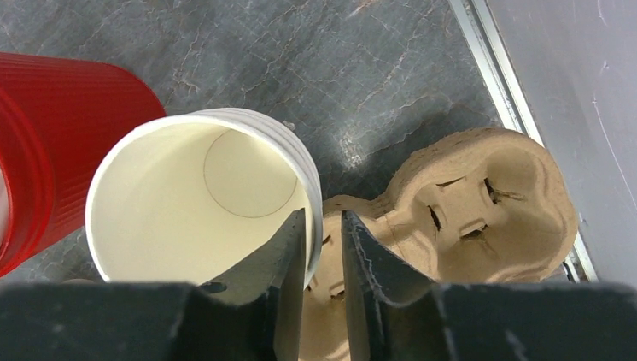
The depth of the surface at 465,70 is 28.1 centimetres.
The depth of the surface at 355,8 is 27.0 centimetres.
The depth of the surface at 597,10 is 20.6 centimetres.
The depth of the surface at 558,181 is 22.2 centimetres.
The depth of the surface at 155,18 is 27.1 centimetres.
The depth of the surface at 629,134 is 23.4 centimetres.
